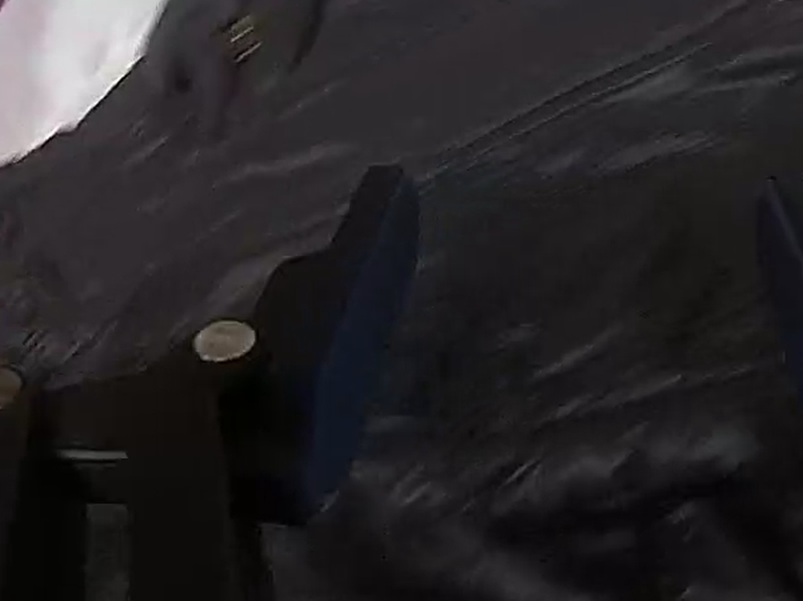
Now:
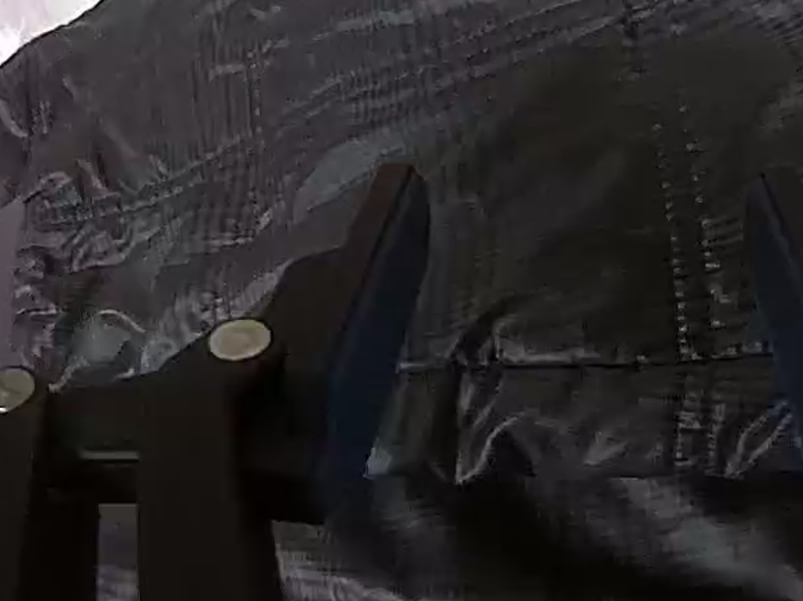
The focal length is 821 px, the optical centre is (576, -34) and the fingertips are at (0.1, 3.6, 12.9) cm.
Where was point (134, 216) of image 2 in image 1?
[79, 321]
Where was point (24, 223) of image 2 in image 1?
out of view
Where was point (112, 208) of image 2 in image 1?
[61, 314]
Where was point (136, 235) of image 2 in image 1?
[81, 336]
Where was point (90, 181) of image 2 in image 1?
[41, 293]
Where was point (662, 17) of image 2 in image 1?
[480, 168]
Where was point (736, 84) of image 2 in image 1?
[538, 225]
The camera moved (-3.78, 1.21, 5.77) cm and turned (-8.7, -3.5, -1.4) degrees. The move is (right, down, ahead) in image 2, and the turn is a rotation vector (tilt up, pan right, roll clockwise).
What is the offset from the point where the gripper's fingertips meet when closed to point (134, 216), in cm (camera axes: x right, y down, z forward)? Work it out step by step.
In image 1: (79, 321)
Lens distortion: too large to triangulate
Depth by eye: about 22.2 cm
Right of the camera: about -13.9 cm
Down from the camera: about 7.9 cm
From the fingertips = (right, down, depth) - fingertips = (-13.9, 7.9, 22.2) - (0.1, 3.6, 12.9) = (-14.0, 4.3, 9.3) cm
Would the fingertips close on that exact spot? no
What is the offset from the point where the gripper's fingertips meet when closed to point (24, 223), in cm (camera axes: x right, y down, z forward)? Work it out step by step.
In image 1: out of view, so can't triangulate
Depth by eye: about 23.5 cm
Right of the camera: about -19.8 cm
Down from the camera: about 9.2 cm
From the fingertips = (right, down, depth) - fingertips = (-19.8, 9.2, 23.5) - (0.1, 3.6, 12.9) = (-19.9, 5.6, 10.6) cm
Would the fingertips close on that exact spot? no
